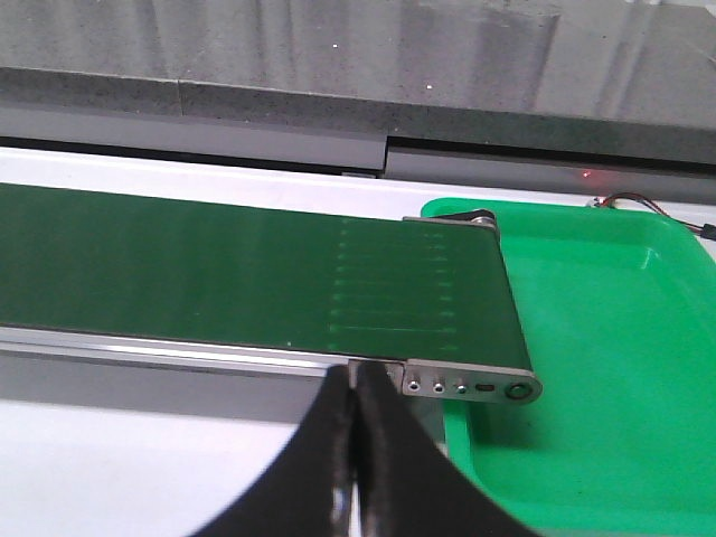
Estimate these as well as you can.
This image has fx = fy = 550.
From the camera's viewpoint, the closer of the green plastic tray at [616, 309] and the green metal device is the green metal device.
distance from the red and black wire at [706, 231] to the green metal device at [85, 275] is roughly 0.585 m
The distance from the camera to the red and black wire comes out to 0.579 m.
